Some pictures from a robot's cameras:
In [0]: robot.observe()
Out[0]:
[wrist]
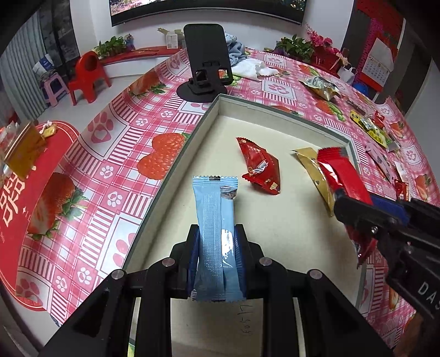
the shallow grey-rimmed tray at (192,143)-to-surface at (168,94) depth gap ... 8.4 cm
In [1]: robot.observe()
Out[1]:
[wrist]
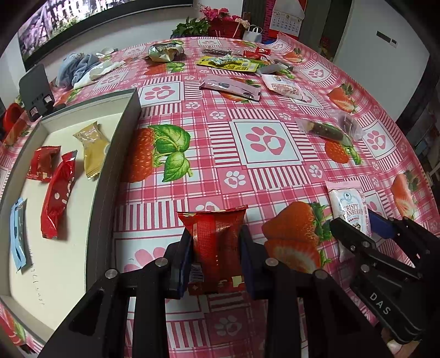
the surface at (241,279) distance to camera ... 10.2 cm
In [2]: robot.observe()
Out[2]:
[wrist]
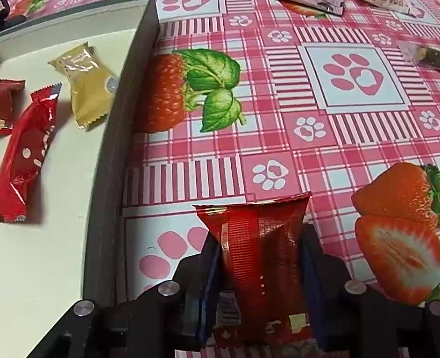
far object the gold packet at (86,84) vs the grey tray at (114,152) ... The gold packet
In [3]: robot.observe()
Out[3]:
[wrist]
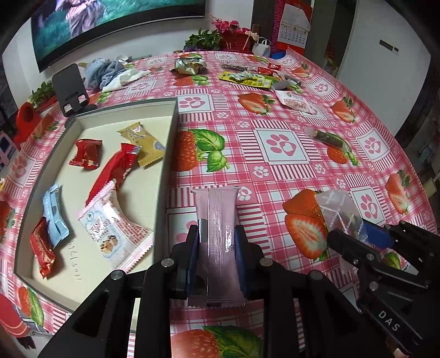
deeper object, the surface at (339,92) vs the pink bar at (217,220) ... The surface at (339,92)
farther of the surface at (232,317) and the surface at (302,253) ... The surface at (302,253)
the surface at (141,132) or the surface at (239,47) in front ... The surface at (141,132)
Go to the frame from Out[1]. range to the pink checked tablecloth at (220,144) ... 16.4 cm
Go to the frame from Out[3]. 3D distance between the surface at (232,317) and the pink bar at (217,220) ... 8.5 cm
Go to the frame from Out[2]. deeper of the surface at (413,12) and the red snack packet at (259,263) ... The surface at (413,12)
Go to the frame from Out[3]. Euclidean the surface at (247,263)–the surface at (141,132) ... 19.7 cm
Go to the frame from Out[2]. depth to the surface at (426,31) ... 20.3 cm
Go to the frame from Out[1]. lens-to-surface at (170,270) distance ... 7.5 cm
